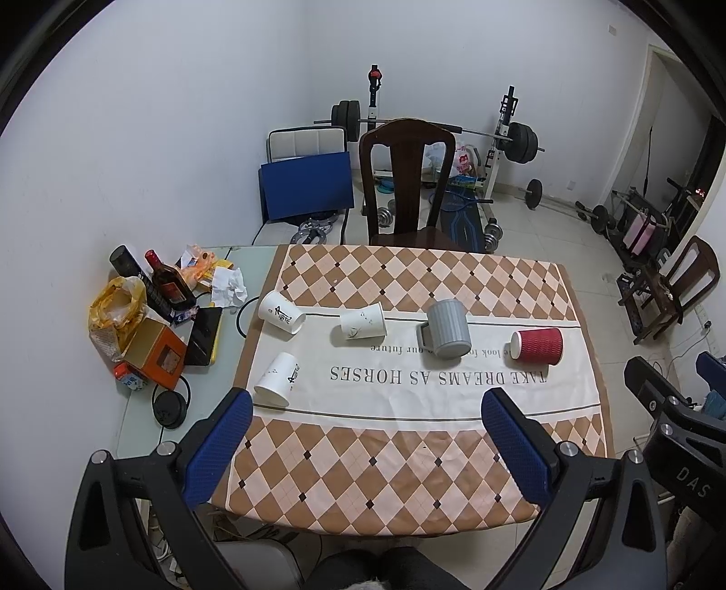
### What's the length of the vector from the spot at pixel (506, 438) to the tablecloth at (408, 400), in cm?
Roughly 44.8 centimetres.

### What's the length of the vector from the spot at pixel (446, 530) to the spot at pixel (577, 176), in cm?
Roughly 307.6 centimetres.

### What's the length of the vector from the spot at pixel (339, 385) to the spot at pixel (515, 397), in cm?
Roughly 37.5 centimetres.

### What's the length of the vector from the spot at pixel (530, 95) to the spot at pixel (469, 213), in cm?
Roughly 127.5 centimetres.

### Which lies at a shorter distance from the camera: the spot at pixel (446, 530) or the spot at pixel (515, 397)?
The spot at pixel (446, 530).

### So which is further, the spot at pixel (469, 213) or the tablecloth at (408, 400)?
The spot at pixel (469, 213).

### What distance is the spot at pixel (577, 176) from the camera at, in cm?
Roughly 196.2 centimetres.

